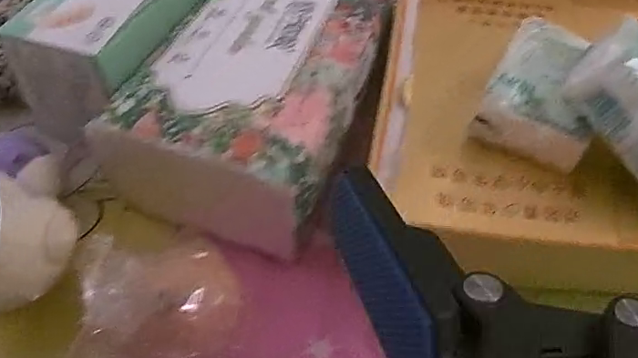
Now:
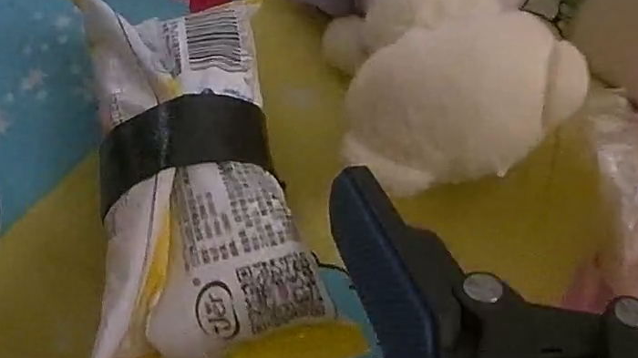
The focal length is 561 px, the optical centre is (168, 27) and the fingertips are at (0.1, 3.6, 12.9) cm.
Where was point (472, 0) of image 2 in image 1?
[10, 197]
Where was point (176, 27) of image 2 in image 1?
out of view
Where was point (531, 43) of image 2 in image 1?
[40, 216]
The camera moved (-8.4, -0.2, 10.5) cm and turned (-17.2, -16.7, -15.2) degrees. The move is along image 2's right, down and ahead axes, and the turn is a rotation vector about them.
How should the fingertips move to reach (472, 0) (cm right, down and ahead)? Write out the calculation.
Match in image 1: (10, 197)
Lens distortion: too large to triangulate
Depth ≈ 12.4 cm
Right of the camera ≈ 7.5 cm
Down from the camera ≈ -0.7 cm
From the fingertips = (right, down, depth) - fingertips = (7.5, -0.7, 12.4) - (0.1, 3.6, 12.9) = (7.4, -4.3, -0.5) cm
Would the fingertips close on that exact spot? no
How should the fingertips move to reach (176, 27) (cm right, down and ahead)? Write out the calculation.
Match in image 1: out of view, so can't triangulate
Depth ≈ 15.2 cm
Right of the camera = (x - centre x) · depth / focal length = (176 - 168) · 15.2 / 561 = 0.2 cm
Down from the camera = (y - centre y) · depth / focal length = (27 - 27) · 15.2 / 561 = 0.0 cm
From the fingertips = (right, down, depth) - fingertips = (0.2, 0.0, 15.2) - (0.1, 3.6, 12.9) = (0.1, -3.6, 2.3) cm
Would the fingertips close on that exact spot? no
